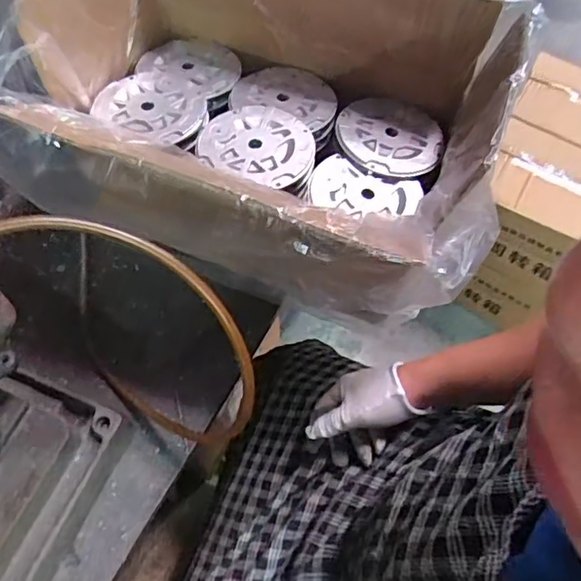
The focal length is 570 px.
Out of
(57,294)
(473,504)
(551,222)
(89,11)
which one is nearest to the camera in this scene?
(473,504)

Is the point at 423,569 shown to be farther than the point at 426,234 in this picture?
No

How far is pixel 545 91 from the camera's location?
4.070 ft

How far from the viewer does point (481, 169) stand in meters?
0.472

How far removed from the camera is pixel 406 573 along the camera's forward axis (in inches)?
13.74

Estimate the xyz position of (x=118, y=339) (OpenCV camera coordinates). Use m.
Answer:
(-0.227, 0.065, 0.753)

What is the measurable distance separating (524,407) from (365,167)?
39.8cm

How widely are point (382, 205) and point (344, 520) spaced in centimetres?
34.1

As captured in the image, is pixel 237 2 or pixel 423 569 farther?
pixel 237 2

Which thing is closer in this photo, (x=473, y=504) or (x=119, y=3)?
(x=473, y=504)

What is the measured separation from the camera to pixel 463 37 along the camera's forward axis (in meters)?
0.604

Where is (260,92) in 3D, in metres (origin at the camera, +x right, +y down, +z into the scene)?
(-0.039, -0.259, 0.726)

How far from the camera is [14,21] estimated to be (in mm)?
539

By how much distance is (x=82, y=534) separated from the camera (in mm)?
630

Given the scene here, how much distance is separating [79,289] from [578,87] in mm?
1163

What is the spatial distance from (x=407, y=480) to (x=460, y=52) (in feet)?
1.514

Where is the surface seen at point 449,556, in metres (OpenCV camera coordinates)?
(0.088, 0.147, 0.322)

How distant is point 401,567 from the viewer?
358 millimetres

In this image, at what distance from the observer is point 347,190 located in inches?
26.06

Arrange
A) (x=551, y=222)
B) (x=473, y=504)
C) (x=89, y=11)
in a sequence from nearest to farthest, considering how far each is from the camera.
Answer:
(x=473, y=504) → (x=89, y=11) → (x=551, y=222)

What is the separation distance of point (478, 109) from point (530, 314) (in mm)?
832

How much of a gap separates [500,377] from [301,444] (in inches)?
9.80

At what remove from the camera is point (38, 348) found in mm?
705
